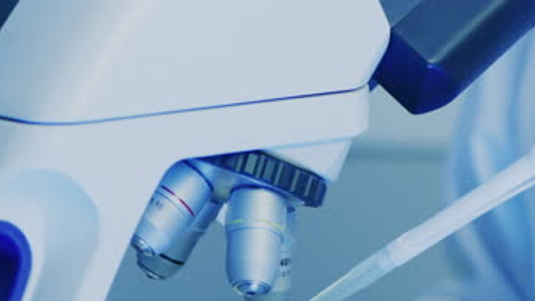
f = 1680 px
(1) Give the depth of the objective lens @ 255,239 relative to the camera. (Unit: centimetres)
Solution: Depth: 56cm.
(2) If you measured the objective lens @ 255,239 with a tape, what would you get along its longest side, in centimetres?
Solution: around 4cm
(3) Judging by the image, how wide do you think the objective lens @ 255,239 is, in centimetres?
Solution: Looks like 2cm.
